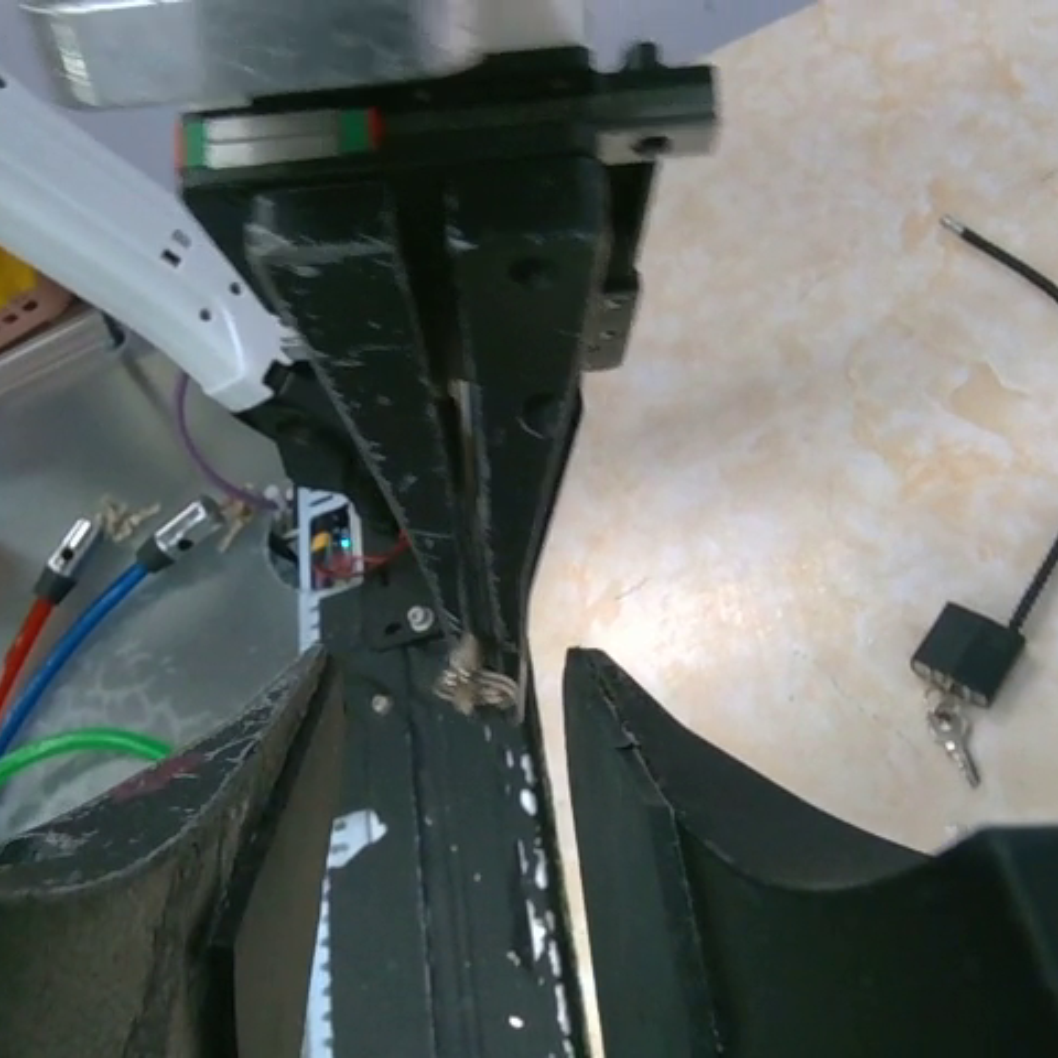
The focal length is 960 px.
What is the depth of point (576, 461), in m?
0.531
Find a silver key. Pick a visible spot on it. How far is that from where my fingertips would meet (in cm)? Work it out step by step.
Where the fingertips would meet: pixel (457, 667), depth ~ 14.9 cm
Silver key: pixel (946, 717), depth ~ 39.0 cm
Forward = object depth - fingertip depth = 39.0 - 14.9 = 24.1 cm
Right of the fingertips ~ 19.5 cm
Down from the fingertips ~ 5.4 cm
Straight-line distance = sqrt(forward**2 + right**2 + down**2) = sqrt(24.1**2 + 19.5**2 + 5.4**2) = 31.5 cm
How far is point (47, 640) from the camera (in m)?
0.639
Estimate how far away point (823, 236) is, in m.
0.525
